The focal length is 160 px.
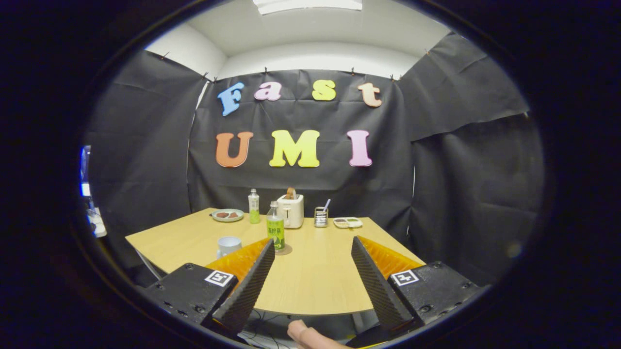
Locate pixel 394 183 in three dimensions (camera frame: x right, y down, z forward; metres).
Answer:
(0.571, 0.047, 1.025)

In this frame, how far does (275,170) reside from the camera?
1043 millimetres

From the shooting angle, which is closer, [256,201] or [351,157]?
[256,201]

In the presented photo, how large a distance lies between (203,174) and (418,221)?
1.67m

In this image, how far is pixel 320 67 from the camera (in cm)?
106.8

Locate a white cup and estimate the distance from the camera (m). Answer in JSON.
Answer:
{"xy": [229, 245], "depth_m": 0.366}

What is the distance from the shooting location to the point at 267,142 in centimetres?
105.3

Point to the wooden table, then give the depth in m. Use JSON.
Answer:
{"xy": [315, 277], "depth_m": 0.342}

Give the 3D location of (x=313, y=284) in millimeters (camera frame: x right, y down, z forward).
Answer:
(-4, 310, 306)

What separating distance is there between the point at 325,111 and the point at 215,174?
39.20 inches

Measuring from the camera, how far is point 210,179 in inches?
39.52

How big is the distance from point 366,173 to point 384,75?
114.1 centimetres

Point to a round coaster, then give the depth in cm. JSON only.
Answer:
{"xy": [285, 250], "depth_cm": 49.8}

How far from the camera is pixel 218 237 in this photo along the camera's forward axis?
516mm

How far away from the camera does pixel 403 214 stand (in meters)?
1.01

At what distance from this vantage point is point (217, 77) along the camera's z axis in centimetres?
103.0

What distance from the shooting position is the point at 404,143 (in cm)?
101.8

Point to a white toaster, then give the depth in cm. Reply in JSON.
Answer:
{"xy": [290, 210], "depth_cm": 72.7}

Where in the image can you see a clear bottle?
(275, 231)

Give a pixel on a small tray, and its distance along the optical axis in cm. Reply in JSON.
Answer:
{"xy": [347, 222], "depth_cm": 79.5}

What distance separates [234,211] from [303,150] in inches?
26.16

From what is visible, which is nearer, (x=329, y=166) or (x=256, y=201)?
(x=256, y=201)
